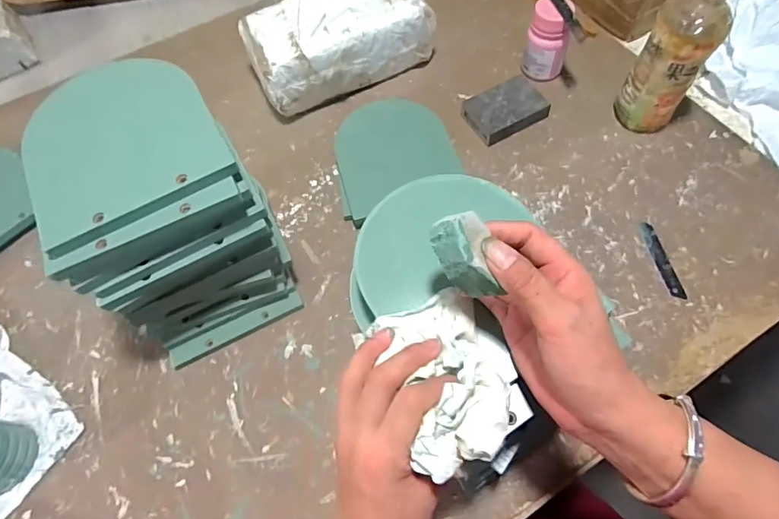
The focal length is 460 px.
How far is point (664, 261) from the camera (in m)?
0.52
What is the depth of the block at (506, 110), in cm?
61.9
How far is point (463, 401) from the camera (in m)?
0.28
